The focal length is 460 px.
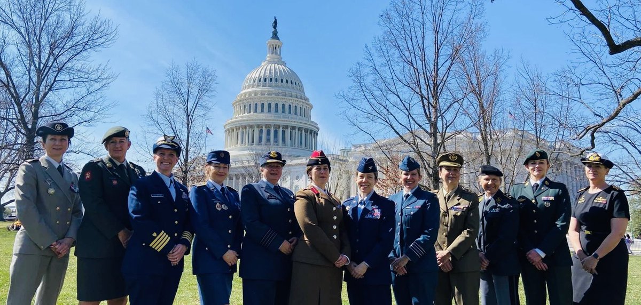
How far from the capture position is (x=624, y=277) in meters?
6.03

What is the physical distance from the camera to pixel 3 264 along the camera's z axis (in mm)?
12078

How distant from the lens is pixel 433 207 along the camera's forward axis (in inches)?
228

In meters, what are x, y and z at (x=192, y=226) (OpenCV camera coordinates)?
(-1.57, 0.91, 5.61)

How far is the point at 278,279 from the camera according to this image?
17.8 ft

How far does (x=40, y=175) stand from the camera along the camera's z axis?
5.59 meters

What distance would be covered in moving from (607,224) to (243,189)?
4787 mm

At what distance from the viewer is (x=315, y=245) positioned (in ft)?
17.1

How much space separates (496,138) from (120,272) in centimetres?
1346

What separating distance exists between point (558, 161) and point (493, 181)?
1230 centimetres

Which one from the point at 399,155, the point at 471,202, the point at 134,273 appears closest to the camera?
the point at 134,273

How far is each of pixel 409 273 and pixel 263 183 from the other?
6.97 feet

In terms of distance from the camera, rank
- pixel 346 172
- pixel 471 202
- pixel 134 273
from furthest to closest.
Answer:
pixel 346 172
pixel 471 202
pixel 134 273

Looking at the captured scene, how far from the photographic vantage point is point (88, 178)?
211 inches

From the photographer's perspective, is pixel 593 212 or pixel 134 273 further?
pixel 593 212

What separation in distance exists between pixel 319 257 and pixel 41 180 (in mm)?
3501

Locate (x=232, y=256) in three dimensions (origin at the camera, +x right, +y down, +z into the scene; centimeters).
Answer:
(-103, 123, 541)

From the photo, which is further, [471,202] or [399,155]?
[399,155]

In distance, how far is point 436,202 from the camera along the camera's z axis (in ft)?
19.1

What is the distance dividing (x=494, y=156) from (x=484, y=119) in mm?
2856

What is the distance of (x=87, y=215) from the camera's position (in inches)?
213

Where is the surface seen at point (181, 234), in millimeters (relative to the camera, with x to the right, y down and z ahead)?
(-1671, 991, 5523)

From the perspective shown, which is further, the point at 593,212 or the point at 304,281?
the point at 593,212
